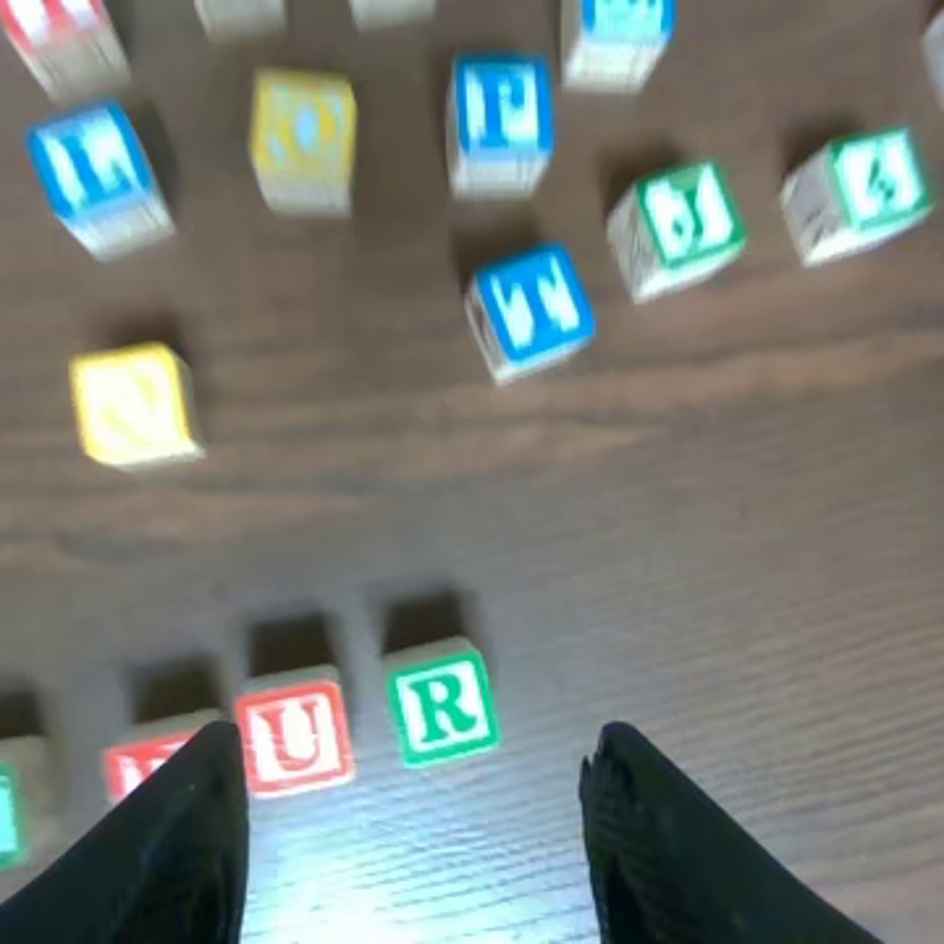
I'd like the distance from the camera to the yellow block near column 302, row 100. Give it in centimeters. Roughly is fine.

approximately 26 cm

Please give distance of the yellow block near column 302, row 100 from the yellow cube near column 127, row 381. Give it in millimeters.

approximately 103 mm

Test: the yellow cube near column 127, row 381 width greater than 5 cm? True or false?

false

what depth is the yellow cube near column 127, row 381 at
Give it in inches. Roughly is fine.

approximately 10 in

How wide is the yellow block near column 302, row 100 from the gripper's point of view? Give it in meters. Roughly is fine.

approximately 0.03 m

